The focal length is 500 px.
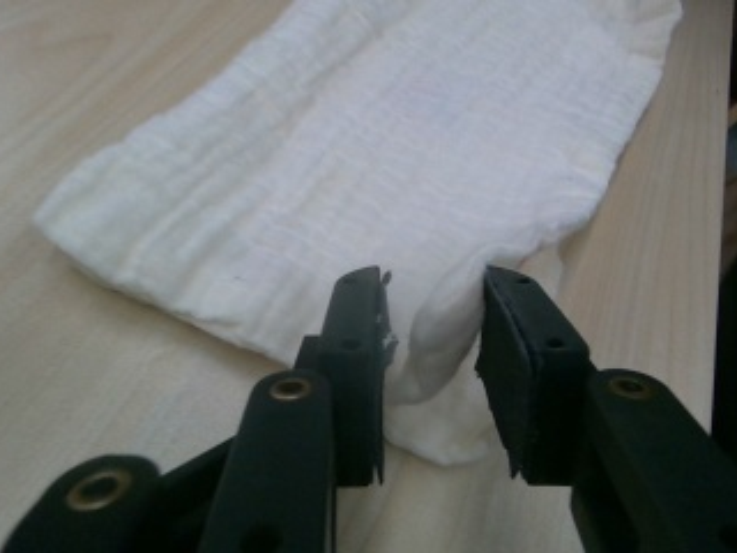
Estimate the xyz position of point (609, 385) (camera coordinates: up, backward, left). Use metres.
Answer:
(-0.015, -0.069, -0.034)

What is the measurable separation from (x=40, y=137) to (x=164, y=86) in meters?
0.044

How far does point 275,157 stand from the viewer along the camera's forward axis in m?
0.172

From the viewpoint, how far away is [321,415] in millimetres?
64

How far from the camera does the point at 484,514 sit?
0.124 m

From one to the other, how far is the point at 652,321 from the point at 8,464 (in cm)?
18.5

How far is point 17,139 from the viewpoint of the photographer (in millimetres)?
156

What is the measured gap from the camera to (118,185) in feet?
0.472

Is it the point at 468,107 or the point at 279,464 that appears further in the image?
the point at 468,107

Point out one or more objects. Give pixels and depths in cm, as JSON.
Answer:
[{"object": "cloth", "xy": [378, 150], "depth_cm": 18.2}]

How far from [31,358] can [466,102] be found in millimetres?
175

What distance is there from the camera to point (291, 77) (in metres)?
0.194

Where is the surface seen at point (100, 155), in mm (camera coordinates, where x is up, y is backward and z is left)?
(35, -148, 79)

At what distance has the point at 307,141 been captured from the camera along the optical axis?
17.8 cm

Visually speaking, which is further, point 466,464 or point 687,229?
point 687,229

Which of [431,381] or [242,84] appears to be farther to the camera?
[242,84]

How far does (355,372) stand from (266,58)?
0.526 ft

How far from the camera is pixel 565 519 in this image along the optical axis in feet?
0.417
